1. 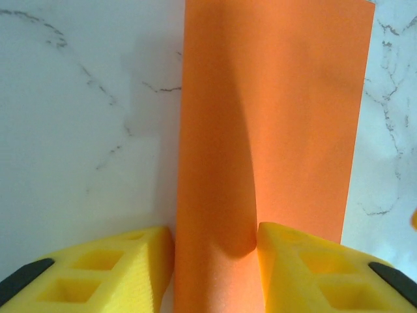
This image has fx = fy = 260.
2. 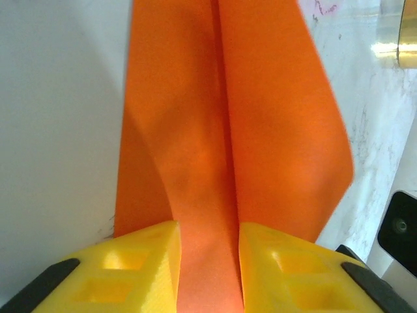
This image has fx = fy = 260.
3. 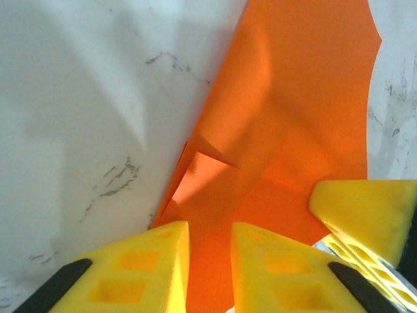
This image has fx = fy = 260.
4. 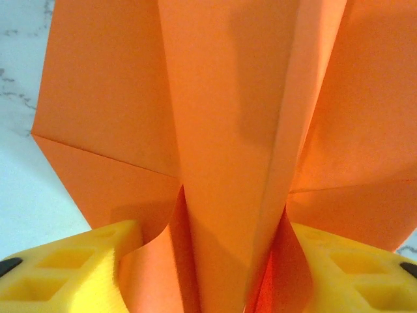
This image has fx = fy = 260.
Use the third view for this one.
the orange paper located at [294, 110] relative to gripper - Right 4 centimetres; up 3 centimetres; forward 4 centimetres
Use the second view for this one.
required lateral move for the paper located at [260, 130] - Right
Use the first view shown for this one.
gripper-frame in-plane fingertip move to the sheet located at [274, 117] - Right 2 centimetres; up 4 centimetres
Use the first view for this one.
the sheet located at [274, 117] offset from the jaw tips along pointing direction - 2 centimetres
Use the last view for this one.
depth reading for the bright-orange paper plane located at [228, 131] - 7 centimetres
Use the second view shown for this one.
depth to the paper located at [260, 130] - 10 centimetres
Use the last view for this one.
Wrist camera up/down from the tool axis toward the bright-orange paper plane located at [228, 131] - Up
